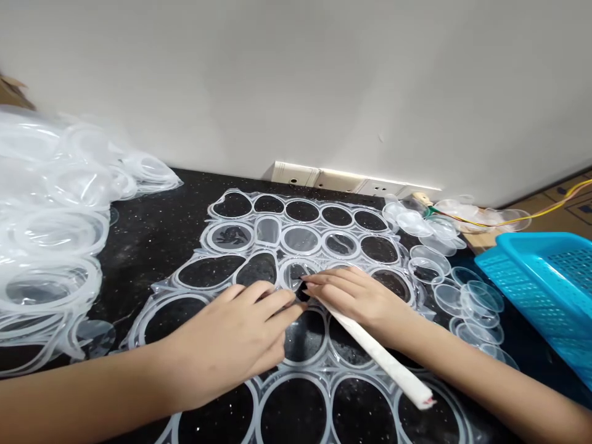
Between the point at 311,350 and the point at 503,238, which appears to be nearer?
the point at 311,350

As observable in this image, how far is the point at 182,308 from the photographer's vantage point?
0.639 ft

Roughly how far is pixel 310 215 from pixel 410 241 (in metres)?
0.180

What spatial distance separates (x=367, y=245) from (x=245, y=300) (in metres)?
0.209

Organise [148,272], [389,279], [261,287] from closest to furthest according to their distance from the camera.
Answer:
[261,287] → [148,272] → [389,279]

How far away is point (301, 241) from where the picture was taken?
11.02 inches

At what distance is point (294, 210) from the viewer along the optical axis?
32.1 cm

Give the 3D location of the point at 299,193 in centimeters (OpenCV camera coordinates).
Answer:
(0.5, -7.1, 35.9)

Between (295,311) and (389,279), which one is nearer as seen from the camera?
(295,311)

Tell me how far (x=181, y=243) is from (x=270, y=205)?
148mm

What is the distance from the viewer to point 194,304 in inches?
7.90

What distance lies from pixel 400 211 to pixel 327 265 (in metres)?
0.226

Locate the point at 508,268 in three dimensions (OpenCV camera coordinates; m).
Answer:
(0.292, 0.084, 0.269)

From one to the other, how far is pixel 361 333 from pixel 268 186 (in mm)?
307

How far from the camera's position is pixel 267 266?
24.2cm

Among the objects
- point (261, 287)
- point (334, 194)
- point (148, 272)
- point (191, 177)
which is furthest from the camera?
point (334, 194)

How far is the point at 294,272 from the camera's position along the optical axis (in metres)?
0.244

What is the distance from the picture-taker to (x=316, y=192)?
376 millimetres

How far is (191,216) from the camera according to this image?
26.9cm

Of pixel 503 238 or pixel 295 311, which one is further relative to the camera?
pixel 503 238

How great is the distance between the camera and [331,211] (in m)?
0.341

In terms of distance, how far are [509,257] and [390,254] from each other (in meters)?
0.144

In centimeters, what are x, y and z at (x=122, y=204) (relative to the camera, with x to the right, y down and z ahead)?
(-23.9, -3.3, 26.1)
